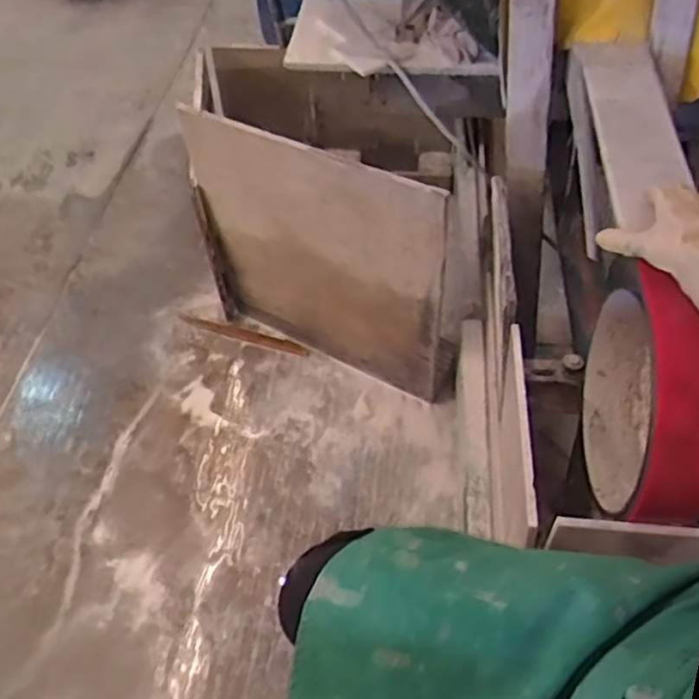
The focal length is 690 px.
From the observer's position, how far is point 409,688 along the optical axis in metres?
0.56

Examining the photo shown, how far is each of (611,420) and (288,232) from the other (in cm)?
70.6

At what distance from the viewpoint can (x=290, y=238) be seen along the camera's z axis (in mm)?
1333

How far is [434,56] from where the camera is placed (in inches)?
43.63

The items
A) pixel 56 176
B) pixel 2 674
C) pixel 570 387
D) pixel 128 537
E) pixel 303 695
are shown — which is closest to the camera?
pixel 303 695

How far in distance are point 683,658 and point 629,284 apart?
72.9 centimetres

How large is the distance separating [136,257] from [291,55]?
91.7 centimetres

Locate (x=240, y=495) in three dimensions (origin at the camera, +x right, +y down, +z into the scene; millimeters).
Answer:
(-227, 305, 1442)

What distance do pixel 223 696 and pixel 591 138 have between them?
106.4cm

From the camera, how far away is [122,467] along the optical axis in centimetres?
146.8

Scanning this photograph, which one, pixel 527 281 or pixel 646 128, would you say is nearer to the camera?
pixel 646 128

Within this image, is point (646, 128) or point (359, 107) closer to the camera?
point (646, 128)

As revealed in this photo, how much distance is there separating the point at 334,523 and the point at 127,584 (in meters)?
0.41

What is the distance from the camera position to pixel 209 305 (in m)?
1.70

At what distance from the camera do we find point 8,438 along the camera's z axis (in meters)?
1.50

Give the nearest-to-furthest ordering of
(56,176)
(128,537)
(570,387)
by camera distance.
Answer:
(570,387), (128,537), (56,176)

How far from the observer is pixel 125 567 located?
1.35 meters

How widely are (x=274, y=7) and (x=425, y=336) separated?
708 mm

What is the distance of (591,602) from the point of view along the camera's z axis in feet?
1.64

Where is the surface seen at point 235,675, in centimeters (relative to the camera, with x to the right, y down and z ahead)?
(-20.1, 57.3, 122.1)

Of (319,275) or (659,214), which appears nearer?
(659,214)

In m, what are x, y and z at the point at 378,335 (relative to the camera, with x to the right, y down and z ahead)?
(0.062, -0.029, 1.458)

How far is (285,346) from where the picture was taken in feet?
5.42
